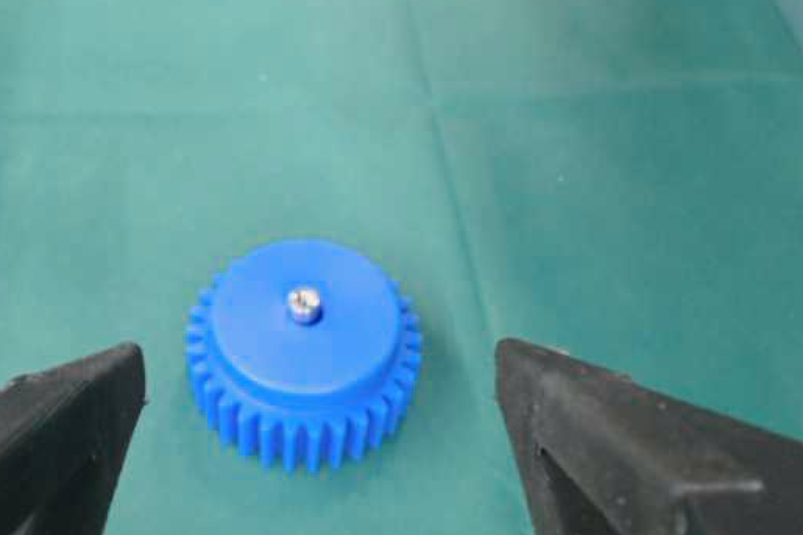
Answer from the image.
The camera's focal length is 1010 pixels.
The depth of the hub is 38.6 cm.
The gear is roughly 9.1 cm across.
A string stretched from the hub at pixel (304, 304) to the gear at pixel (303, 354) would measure 2.0 cm.
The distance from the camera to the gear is 37.8 cm.
